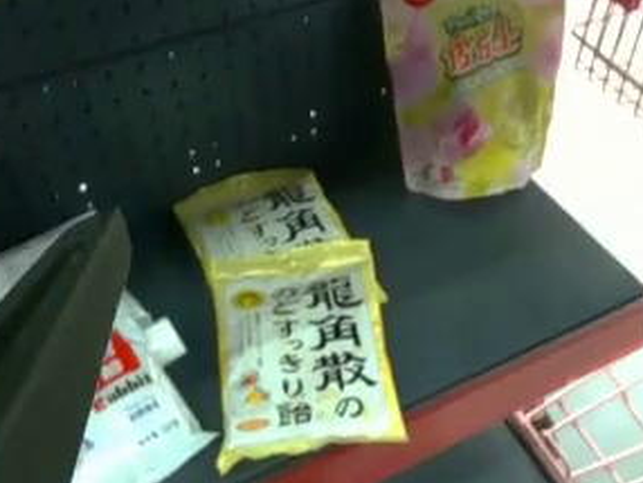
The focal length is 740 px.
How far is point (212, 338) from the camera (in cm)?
57.2
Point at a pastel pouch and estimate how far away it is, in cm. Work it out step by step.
Location: (471, 79)
Edges: (390, 80), (556, 80)
Apparent span = 556 - 390 = 166 px
Physical span: about 15.2 cm
Distance from the camera = focal length * physical span / apparent span = 740 * 15.2 / 166 = 67.8 cm
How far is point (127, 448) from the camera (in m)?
0.491
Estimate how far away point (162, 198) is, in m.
0.669
